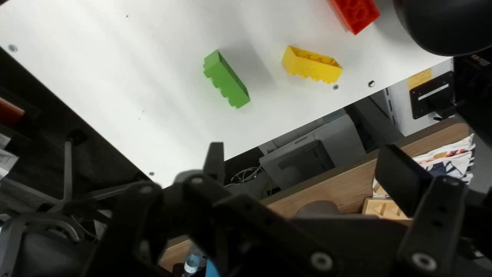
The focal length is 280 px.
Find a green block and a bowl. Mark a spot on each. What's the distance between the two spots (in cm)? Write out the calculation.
Green block: at (226, 79), depth ≈ 31.2 cm
Bowl: at (449, 27), depth ≈ 31.7 cm
Difference across the image ≈ 25.7 cm
Depth difference = 31.7 - 31.2 = 0.5 cm
Distance = sqrt(difference across the image^2 + depth difference^2) = sqrt(25.7^2 + 0.5^2) = 25.7 cm
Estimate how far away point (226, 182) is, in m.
1.666
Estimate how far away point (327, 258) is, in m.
0.068
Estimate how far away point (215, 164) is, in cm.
13.0
